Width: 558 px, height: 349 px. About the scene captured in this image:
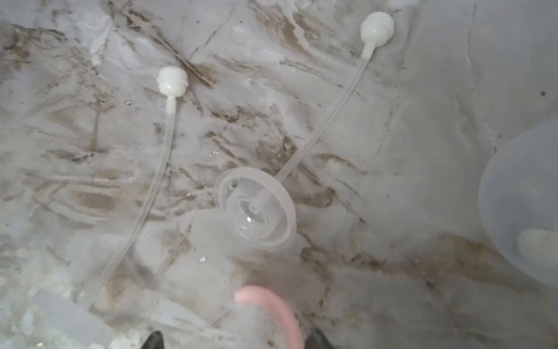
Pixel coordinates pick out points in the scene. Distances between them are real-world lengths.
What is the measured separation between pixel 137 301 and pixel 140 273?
0.014 meters

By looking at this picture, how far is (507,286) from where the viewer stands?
0.615 ft

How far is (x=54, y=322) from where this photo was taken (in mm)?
158

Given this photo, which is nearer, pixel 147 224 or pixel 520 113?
pixel 147 224

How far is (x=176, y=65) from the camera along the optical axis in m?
0.192

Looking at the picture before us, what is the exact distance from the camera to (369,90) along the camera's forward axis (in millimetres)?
201

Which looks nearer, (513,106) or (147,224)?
(147,224)

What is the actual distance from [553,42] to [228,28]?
20.6cm

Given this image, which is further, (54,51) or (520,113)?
(520,113)

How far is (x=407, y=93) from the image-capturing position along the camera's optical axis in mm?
203

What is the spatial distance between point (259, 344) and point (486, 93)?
0.195 metres

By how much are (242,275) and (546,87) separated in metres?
0.214

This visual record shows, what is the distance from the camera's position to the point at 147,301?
16.5 cm

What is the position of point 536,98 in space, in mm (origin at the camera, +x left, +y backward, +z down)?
(-154, -211, -43)

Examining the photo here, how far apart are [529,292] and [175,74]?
0.749 feet

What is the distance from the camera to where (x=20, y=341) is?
154 mm

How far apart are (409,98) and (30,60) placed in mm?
248

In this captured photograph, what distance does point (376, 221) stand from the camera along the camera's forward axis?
186 millimetres

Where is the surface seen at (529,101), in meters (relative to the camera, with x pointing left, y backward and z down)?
(-0.149, -0.210, -0.042)

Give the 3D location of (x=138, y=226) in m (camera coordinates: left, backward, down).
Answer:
(0.084, -0.172, 0.029)

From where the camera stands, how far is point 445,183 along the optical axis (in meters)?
0.195
